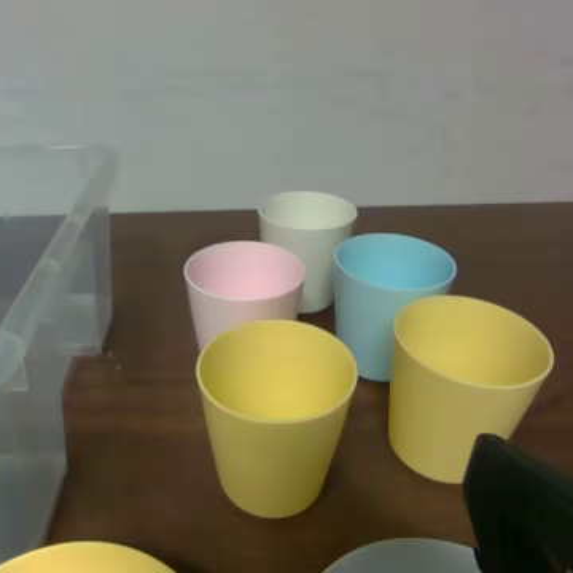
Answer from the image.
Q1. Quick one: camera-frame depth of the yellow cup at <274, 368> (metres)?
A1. 0.28 metres

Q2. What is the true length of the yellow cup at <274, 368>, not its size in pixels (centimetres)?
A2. 10 centimetres

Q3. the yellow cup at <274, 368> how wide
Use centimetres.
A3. 6 centimetres

